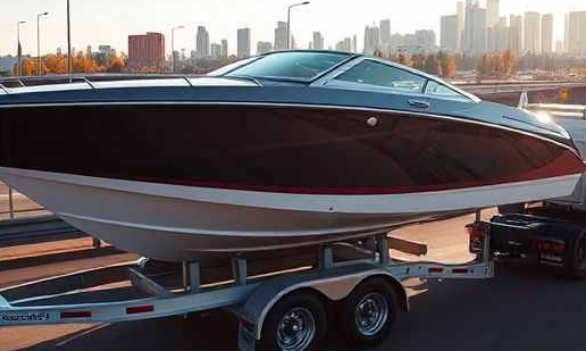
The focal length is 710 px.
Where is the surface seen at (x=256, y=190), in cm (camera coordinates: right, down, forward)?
(-32, 13, 620)

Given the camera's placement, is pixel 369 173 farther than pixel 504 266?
No

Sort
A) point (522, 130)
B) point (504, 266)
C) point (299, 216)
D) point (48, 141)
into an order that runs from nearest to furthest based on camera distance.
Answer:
point (48, 141), point (299, 216), point (522, 130), point (504, 266)

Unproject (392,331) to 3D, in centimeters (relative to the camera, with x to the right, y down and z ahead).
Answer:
(104, 163, 748)

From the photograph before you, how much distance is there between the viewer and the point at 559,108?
36.0 feet

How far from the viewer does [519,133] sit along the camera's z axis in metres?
8.12

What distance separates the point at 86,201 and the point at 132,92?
3.31 ft

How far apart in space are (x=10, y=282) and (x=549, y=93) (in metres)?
60.9

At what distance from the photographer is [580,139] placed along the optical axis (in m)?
9.75

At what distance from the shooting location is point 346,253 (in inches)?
296

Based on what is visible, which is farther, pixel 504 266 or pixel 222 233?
pixel 504 266

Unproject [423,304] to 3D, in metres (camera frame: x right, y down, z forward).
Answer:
(1.55, 1.54, 8.49)

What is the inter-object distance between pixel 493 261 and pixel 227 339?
3614 mm

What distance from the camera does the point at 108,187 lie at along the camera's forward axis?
5764 mm

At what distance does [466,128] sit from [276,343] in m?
3.01

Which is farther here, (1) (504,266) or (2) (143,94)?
(1) (504,266)

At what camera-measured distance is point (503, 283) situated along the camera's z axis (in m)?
9.42

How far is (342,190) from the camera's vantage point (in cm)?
671

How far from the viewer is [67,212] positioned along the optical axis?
19.6 ft

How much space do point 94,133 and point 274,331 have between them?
7.61 feet

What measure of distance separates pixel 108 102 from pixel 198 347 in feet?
9.20

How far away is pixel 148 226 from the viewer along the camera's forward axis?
238 inches

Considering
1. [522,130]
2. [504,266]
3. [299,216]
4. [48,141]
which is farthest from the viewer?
[504,266]
